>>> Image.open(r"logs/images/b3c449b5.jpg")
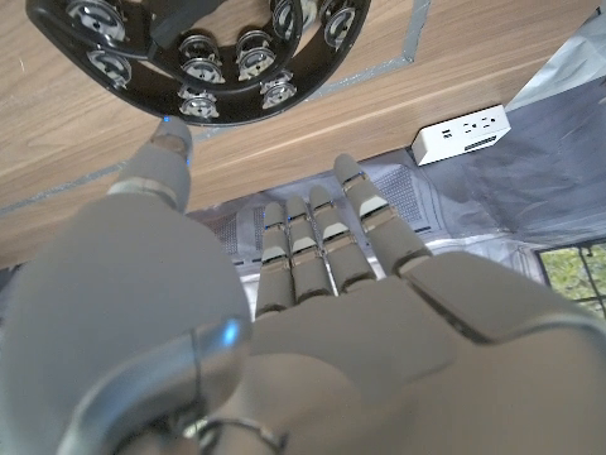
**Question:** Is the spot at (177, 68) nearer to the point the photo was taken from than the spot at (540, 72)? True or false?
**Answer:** True

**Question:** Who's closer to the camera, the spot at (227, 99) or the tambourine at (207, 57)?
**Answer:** Depth-wise, of the spot at (227, 99) and the tambourine at (207, 57), the nearer is the tambourine at (207, 57).

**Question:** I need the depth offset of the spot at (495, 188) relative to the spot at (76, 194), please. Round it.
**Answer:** How much farther the spot at (495, 188) is than the spot at (76, 194) from the camera: 0.12 metres.

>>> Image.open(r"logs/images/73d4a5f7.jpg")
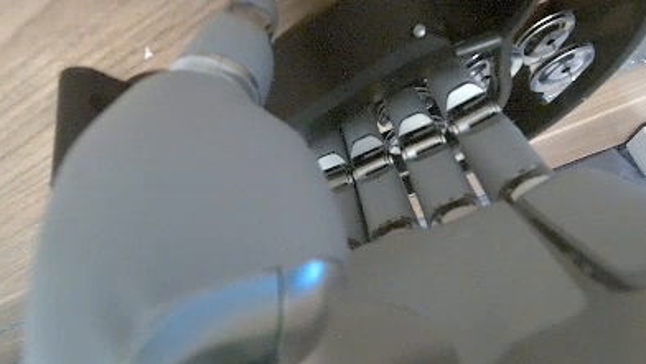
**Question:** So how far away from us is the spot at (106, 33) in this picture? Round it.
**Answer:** The range from the camera to the spot at (106, 33) is 0.14 metres.

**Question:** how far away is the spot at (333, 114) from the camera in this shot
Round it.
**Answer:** In camera coordinates, the spot at (333, 114) has a depth of 0.12 metres.

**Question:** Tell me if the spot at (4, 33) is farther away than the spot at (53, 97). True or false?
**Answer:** False

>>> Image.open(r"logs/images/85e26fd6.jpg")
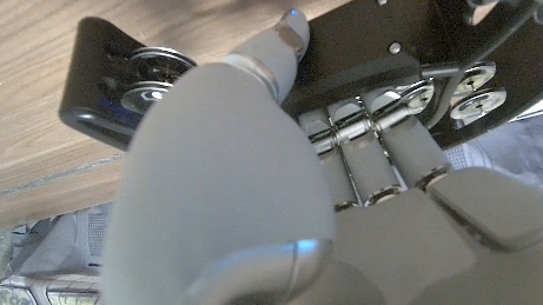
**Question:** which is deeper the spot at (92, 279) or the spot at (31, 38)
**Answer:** Ranking the spot at (92, 279) and the spot at (31, 38) by depth, the farther comes out as the spot at (92, 279).

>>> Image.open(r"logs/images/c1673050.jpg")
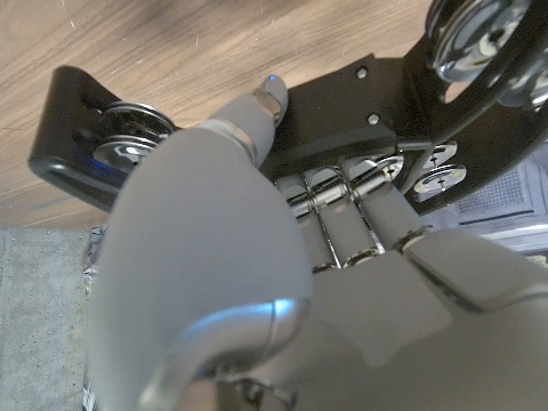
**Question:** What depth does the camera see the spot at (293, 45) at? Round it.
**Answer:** Along the camera's viewing axis, the spot at (293, 45) is 0.26 metres out.

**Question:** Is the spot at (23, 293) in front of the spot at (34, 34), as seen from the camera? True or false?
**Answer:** False

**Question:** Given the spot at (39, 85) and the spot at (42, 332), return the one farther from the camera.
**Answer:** Between the spot at (42, 332) and the spot at (39, 85), the one that lies farther from the camera is the spot at (42, 332).

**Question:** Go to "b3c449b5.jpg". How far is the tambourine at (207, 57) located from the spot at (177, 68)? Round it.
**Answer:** The estimated distance from the spot at (177, 68) to the tambourine at (207, 57) is 0.03 metres.

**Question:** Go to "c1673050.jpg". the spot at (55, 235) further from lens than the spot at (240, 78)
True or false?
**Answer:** True

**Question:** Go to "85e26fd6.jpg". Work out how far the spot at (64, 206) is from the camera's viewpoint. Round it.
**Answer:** The camera's distance to the spot at (64, 206) comes out to 0.74 metres.

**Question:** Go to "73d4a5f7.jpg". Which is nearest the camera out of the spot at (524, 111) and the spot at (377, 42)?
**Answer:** Of the spot at (524, 111) and the spot at (377, 42), the shallower in depth is the spot at (377, 42).

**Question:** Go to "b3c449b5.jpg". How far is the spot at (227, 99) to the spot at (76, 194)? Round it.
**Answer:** The vector from the spot at (227, 99) to the spot at (76, 194) has a length of 0.36 metres.

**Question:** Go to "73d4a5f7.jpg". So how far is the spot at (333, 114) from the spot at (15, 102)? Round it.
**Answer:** The vector from the spot at (333, 114) to the spot at (15, 102) has a length of 0.14 metres.

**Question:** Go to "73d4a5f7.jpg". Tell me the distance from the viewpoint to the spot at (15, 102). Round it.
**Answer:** The spot at (15, 102) has a depth from the camera of 0.16 metres.

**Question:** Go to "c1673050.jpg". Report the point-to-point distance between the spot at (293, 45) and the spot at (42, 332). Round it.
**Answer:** The spot at (42, 332) lies at a distance from the spot at (293, 45) of about 1.07 metres.

